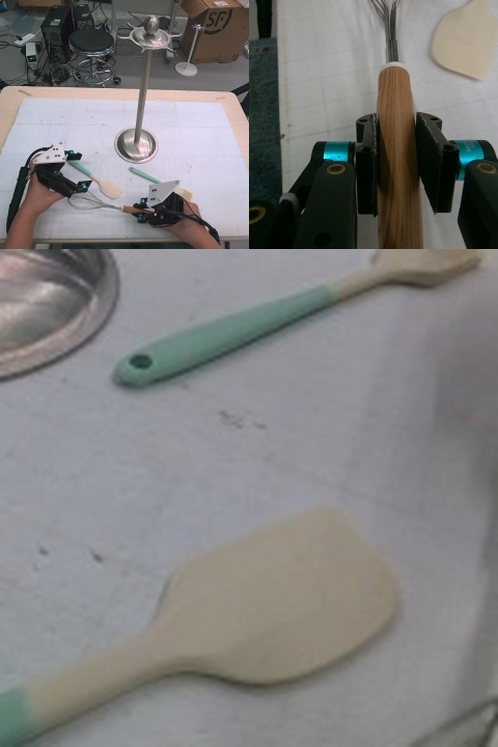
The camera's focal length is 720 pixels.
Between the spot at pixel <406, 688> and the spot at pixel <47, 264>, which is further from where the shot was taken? the spot at pixel <47, 264>
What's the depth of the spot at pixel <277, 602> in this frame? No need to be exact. 0.19 m
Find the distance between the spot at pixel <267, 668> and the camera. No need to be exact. 0.18 m
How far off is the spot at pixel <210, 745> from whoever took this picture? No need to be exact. 0.16 m
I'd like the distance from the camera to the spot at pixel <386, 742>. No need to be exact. 0.18 m
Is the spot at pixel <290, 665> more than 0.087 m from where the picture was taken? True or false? true
